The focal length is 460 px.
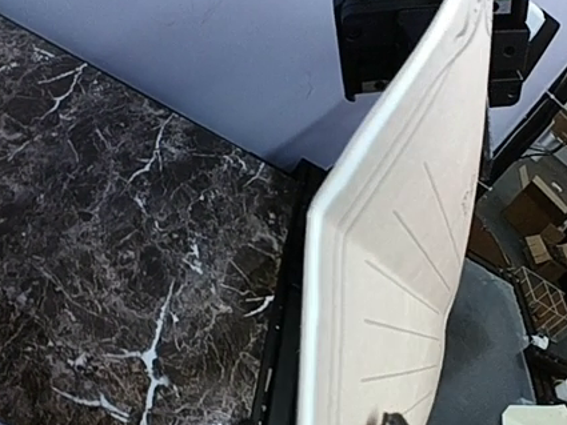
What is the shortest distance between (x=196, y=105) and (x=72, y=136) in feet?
0.92

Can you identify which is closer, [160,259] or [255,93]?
[160,259]

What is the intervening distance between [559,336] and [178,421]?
113.01 inches

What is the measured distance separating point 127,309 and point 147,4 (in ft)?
1.71

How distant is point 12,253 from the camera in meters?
0.40

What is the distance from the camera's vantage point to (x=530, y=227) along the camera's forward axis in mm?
3389

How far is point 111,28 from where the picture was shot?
72.6cm

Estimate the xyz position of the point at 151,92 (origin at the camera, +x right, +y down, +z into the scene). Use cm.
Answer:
(-24.0, -21.4, 78.6)

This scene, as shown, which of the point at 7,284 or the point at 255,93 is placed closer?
the point at 7,284

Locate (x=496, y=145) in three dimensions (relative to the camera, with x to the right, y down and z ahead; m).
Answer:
(0.374, -0.115, 0.739)

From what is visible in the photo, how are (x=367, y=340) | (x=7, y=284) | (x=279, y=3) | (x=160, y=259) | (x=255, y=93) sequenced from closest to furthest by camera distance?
(x=367, y=340), (x=7, y=284), (x=160, y=259), (x=279, y=3), (x=255, y=93)

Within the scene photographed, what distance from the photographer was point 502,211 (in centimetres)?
345.9

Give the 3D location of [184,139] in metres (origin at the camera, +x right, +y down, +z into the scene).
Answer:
(-0.151, -0.111, 0.684)

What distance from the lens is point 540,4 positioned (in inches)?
23.11

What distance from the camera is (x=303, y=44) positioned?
27.52 inches

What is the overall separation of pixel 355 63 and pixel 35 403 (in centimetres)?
35.1

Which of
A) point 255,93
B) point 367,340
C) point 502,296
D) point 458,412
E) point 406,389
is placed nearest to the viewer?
point 367,340

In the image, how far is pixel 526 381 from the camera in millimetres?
677

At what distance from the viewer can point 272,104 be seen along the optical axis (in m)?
0.77

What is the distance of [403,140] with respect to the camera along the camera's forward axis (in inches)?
3.25

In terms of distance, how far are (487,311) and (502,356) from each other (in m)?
0.10

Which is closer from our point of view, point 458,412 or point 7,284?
point 7,284

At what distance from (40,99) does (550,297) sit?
119.24 inches
